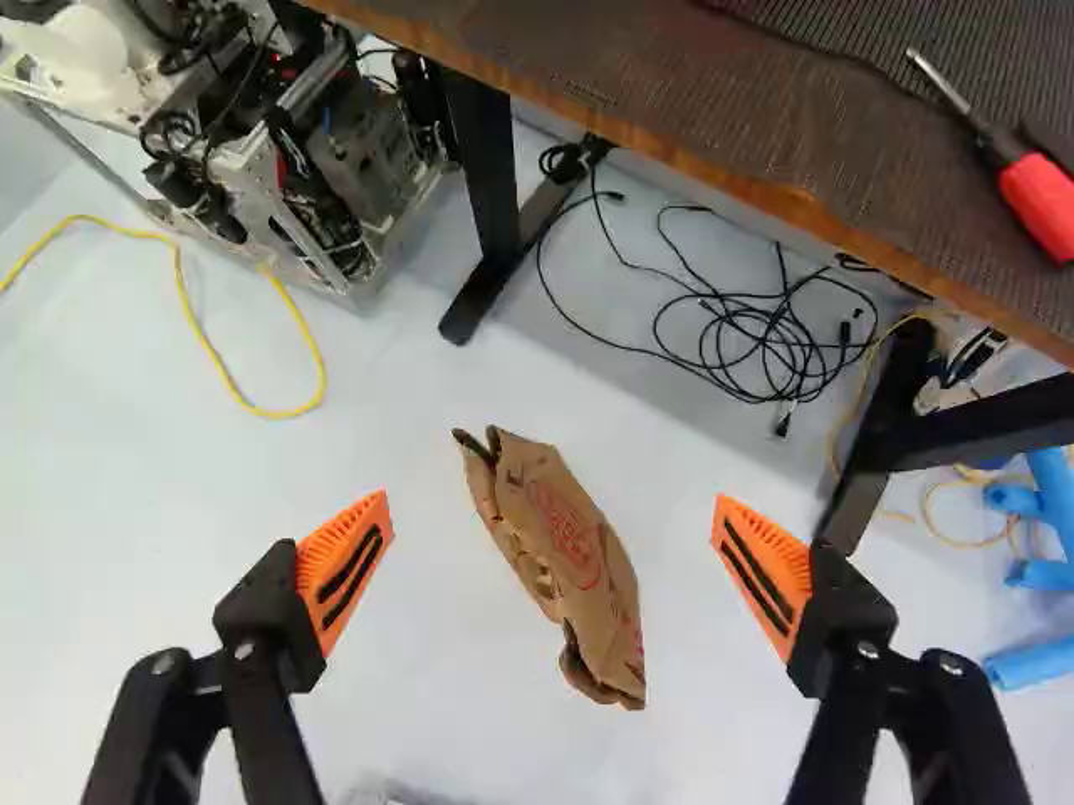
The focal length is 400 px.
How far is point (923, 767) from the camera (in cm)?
9.2
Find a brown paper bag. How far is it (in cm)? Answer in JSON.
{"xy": [554, 535], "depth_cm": 53.3}
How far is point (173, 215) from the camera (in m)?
0.822
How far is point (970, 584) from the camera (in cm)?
77.5
